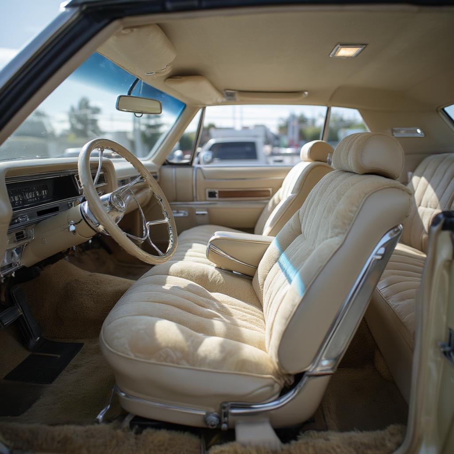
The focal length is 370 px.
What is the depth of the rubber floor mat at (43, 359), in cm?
175.3
